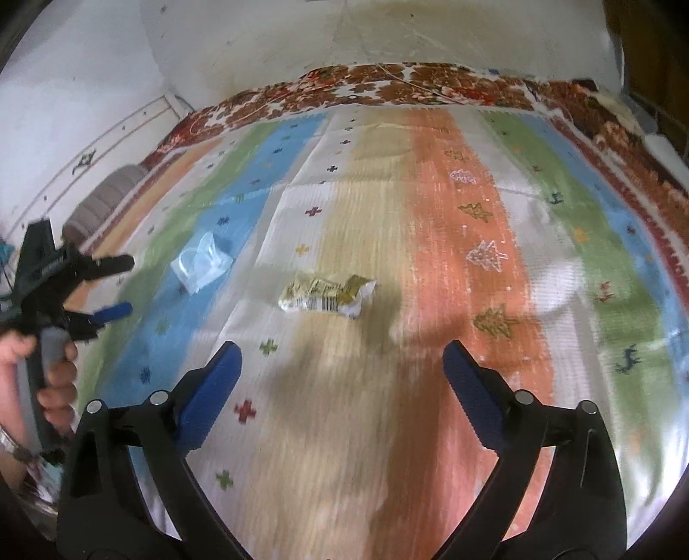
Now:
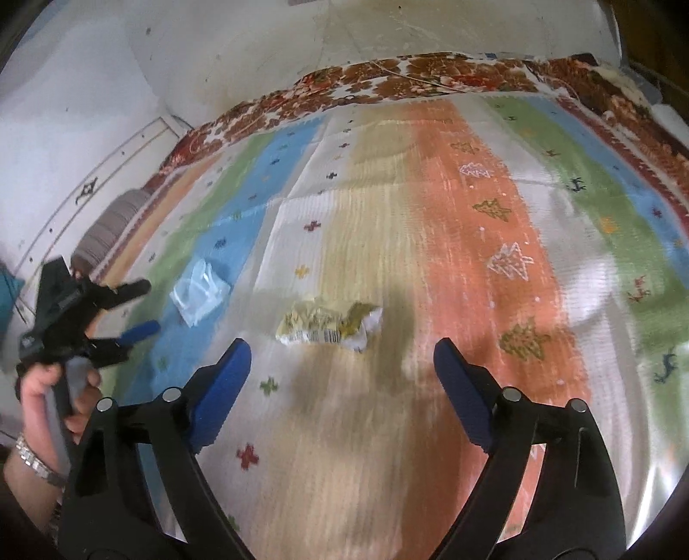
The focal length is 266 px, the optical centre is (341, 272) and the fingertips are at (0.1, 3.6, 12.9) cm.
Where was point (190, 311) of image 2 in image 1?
[192, 279]
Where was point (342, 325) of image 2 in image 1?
[341, 292]
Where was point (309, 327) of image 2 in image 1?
[311, 294]
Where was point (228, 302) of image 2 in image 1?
[230, 274]
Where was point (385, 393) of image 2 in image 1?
[374, 355]
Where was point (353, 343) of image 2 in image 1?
[349, 310]
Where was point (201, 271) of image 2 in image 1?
[207, 243]
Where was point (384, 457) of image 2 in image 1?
[372, 411]
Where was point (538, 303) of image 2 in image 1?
[509, 292]
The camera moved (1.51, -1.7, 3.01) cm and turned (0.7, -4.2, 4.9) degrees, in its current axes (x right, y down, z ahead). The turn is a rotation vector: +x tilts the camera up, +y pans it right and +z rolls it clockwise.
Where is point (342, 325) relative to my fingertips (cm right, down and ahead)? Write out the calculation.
Same point in image 1: (341, 292)
Lens distortion: small
Corrected for the turn = (341, 292) rotated by (-0.7, 4.2, -4.9) degrees = (362, 294)
Parallax in y = 294 - 325 = -31 px
Pixels from centre = 294 - 272 = 22 px
Depth = (focal length * move down - pixels from centre * move ahead) / parallax = (266 * (-1.7) - 22 * 3.01) / (-31) = (-452.2 - 66.22) / (-31) = -518.42 / (-31) = 16.7 cm
Right of the camera = (x - centre x) * depth / focal length = (342 - 341) * 16.7 / 266 = 0.1 cm
Down from the camera = (y - centre y) * depth / focal length = (325 - 272) * 16.7 / 266 = 3.3 cm
From the fingertips = (right, down, depth) - fingertips = (0.1, 3.3, 16.7) - (0.1, 3.6, 12.9) = (0.0, -0.3, 3.8) cm
Between the fingers? no
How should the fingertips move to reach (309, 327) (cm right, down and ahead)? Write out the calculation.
Same point in image 1: (311, 294)
Lens distortion: small
Corrected for the turn = (311, 294) rotated by (-0.7, 4.2, -4.9) degrees = (333, 299)
Parallax in y = 299 - 327 = -28 px
Pixels from centre = 299 - 272 = 27 px
Depth = (focal length * move down - pixels from centre * move ahead) / parallax = (266 * (-1.7) - 27 * 3.01) / (-28) = (-452.2 - 81.27) / (-28) = -533.47 / (-28) = 19.1 cm
Right of the camera = (x - centre x) * depth / focal length = (309 - 341) * 19.1 / 266 = -2.3 cm
Down from the camera = (y - centre y) * depth / focal length = (327 - 272) * 19.1 / 266 = 3.9 cm
From the fingertips = (right, down, depth) - fingertips = (-2.3, 3.9, 19.1) - (0.1, 3.6, 12.9) = (-2.4, 0.3, 6.2) cm
Between the fingers? no
